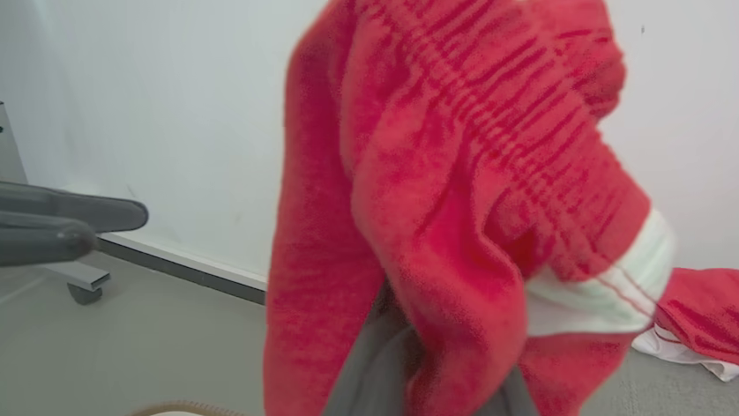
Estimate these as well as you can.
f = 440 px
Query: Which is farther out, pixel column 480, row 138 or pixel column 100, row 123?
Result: Pixel column 100, row 123.
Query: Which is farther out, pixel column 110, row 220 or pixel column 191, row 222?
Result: Pixel column 191, row 222.
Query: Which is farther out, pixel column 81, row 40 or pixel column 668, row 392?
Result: Pixel column 81, row 40.
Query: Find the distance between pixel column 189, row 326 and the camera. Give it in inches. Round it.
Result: Around 35 inches.
